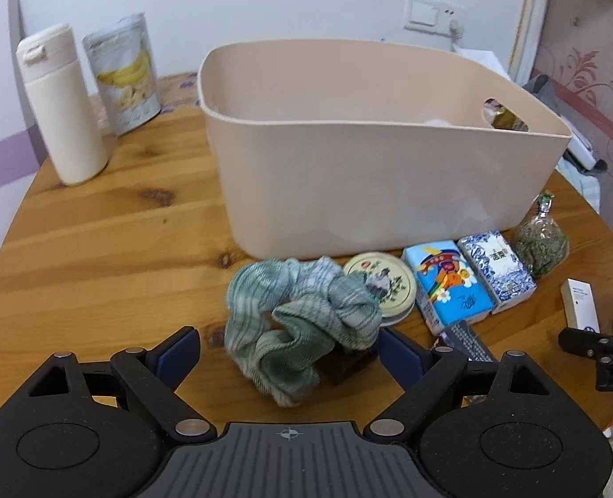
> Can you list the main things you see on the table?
There is a beige bin, a crumpled checked cloth, a round floral tin, small patterned packs, a white bottle and a pouch with bananas on it.
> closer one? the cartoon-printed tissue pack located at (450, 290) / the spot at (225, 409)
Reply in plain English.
Out of the cartoon-printed tissue pack located at (450, 290) and the spot at (225, 409), closest to the camera is the spot at (225, 409).
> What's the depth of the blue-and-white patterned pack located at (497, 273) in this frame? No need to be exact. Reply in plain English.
The camera sees the blue-and-white patterned pack located at (497, 273) at a depth of 22 centimeters.
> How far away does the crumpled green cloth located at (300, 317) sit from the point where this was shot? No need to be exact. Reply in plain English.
Along the camera's viewing axis, the crumpled green cloth located at (300, 317) is 14 centimeters out.
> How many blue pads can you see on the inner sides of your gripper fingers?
Two
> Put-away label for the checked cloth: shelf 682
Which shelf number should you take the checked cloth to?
Shelf 682
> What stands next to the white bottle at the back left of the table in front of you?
A pouch with bananas on it
